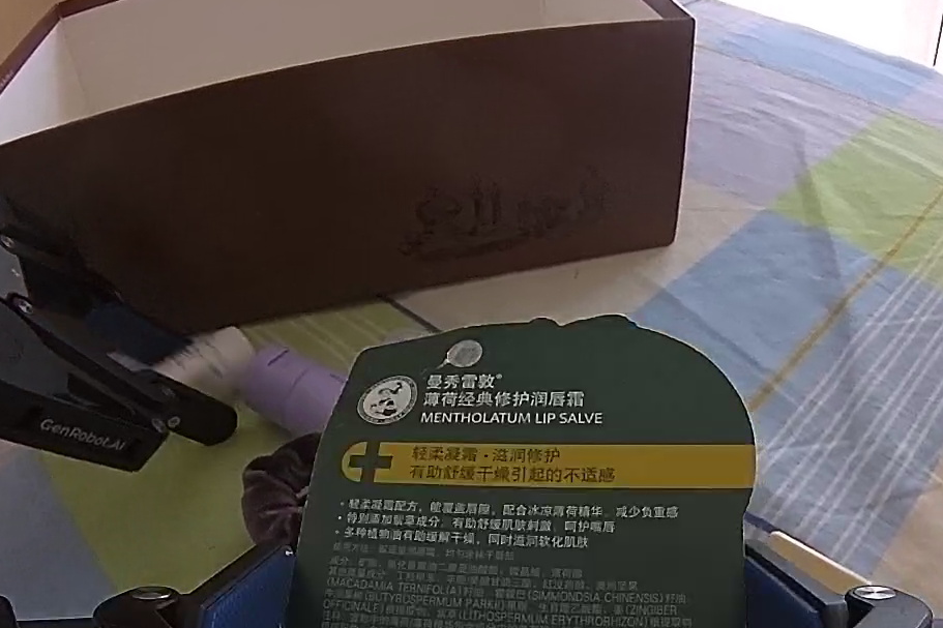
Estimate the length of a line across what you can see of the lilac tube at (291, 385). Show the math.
Real size: about 2.7 cm
Opposite edges: (273, 422), (305, 358)
Apparent size = sqrt((305 - 273)^2 + (422 - 358)^2) = 72 px
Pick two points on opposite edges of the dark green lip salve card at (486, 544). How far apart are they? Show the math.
Real size: about 7.9 cm
Opposite edges: (300, 544), (743, 546)
Apparent size = sqrt((743 - 300)^2 + (546 - 544)^2) = 443 px
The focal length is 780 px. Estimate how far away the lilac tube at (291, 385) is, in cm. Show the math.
Depth = focal length * real size / apparent size = 780 * 2.7 / 72 = 29.2 cm
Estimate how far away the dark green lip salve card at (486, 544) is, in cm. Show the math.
Depth = focal length * real size / apparent size = 780 * 7.9 / 443 = 13.9 cm
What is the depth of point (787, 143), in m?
0.438
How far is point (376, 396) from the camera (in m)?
0.153
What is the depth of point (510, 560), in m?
0.130
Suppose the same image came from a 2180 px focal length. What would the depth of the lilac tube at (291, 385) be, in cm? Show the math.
Depth = focal length * real size / apparent size = 2180 * 2.7 / 72 = 81.8 cm
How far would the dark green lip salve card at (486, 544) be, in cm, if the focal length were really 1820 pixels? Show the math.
Depth = focal length * real size / apparent size = 1820 * 7.9 / 443 = 32.5 cm
